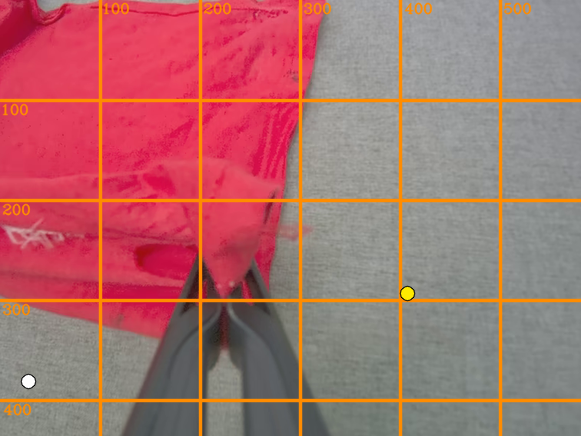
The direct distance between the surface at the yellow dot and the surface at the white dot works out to 187 millimeters.
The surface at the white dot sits 159 millimeters from the camera.
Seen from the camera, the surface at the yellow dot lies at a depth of 181 millimeters.
